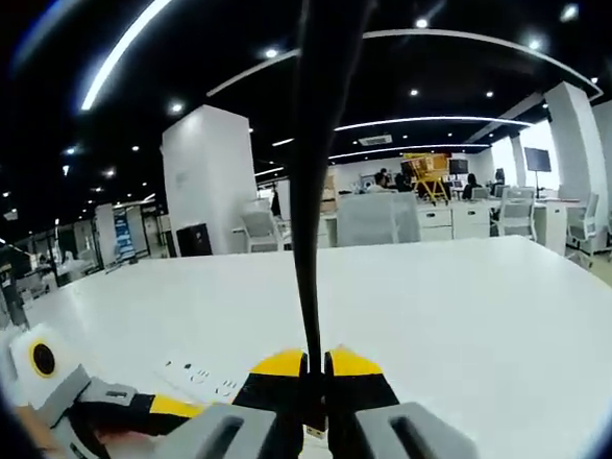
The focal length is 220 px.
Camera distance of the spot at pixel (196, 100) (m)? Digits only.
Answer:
2.643
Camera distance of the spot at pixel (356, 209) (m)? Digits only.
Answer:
1.186
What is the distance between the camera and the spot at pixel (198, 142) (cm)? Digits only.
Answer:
254.4
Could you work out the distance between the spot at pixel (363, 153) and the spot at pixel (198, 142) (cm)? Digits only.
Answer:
416.5
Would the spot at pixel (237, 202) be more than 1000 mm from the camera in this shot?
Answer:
yes
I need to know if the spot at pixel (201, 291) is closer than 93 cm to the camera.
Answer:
yes
